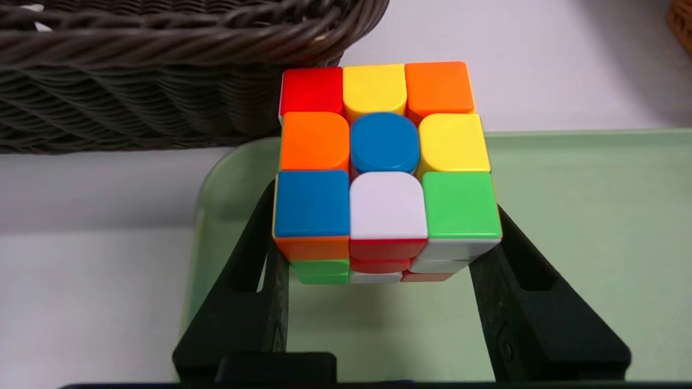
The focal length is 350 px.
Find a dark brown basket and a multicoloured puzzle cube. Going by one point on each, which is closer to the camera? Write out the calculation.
Dark brown basket: at (150, 74), depth: about 11.7 cm
Multicoloured puzzle cube: at (387, 216), depth: about 9.2 cm
Comparison: 9.2 < 11.7
Answer: multicoloured puzzle cube
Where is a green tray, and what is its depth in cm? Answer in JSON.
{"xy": [594, 187], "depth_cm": 19.4}
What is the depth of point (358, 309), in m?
0.16
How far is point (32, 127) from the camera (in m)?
0.16
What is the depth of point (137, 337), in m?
0.15
